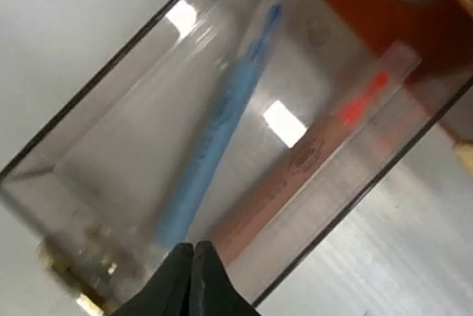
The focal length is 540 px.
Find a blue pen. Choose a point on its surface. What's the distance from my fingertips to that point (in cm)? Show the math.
Where the fingertips would meet: at (195, 254), depth ≈ 14.9 cm
Blue pen: at (182, 207), depth ≈ 21.1 cm
Forward = object depth - fingertip depth = 21.1 - 14.9 = 6.2 cm
Right of the fingertips ≈ -0.7 cm
Down from the fingertips ≈ -1.0 cm
Distance = √(forward² + right² + down²) = √(6.2² + (-0.7)² + (-1.0)²) = 6.3 cm
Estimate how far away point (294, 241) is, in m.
0.220
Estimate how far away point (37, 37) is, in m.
0.205
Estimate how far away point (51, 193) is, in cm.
21.0
